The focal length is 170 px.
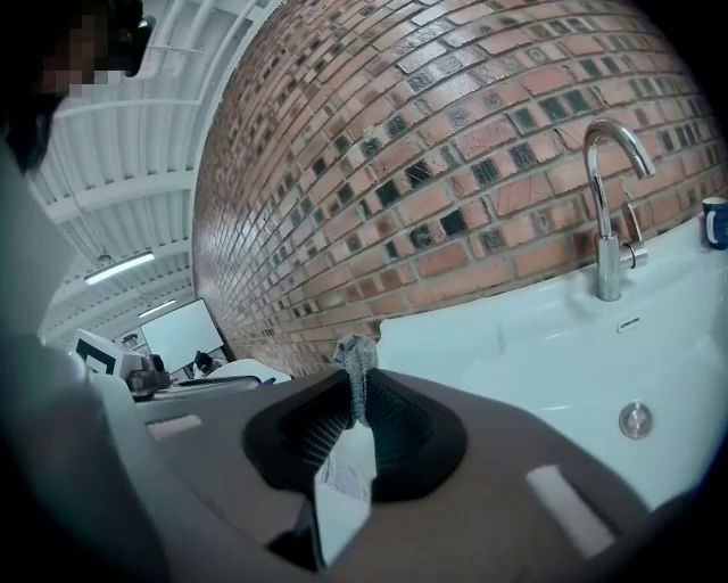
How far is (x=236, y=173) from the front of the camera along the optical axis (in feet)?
2.202

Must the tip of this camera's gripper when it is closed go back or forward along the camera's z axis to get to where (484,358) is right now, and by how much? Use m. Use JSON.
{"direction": "forward", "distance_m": 0.136}

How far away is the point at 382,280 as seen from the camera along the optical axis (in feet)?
1.445

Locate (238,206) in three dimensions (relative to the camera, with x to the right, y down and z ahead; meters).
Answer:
(-0.645, -0.417, 0.745)

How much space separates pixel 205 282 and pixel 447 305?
3.024 meters

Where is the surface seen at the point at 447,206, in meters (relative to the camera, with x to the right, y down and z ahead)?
(0.171, -0.156, 0.300)

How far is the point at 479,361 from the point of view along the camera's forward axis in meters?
0.243

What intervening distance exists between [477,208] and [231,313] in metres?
2.042

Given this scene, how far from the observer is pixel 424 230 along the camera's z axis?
342 millimetres

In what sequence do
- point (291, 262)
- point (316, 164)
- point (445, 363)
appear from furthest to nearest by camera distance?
1. point (291, 262)
2. point (316, 164)
3. point (445, 363)

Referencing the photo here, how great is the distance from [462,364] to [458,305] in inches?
5.42

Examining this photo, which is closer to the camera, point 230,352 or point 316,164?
point 316,164

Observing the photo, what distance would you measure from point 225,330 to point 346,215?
2.825 m

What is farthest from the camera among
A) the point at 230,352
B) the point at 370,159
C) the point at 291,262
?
the point at 230,352

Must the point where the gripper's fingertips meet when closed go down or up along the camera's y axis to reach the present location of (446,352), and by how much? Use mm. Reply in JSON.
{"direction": "down", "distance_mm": 78}

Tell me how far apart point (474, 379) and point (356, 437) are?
205 mm

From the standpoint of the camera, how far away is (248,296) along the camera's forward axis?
102.7 centimetres

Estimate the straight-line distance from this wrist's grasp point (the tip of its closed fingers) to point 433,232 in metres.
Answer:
0.322

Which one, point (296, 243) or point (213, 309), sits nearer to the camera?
point (296, 243)

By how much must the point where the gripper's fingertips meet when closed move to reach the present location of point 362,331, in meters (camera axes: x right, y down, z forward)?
(0.012, 0.097, 0.440)

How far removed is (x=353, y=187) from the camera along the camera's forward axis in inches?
15.44

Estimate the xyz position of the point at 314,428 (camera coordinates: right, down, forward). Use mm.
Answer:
(-22, 67, 65)

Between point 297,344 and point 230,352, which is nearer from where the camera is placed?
point 297,344

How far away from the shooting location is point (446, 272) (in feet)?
1.137

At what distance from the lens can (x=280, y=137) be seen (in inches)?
17.70

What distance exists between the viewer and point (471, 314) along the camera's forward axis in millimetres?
321

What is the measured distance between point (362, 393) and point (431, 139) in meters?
0.418
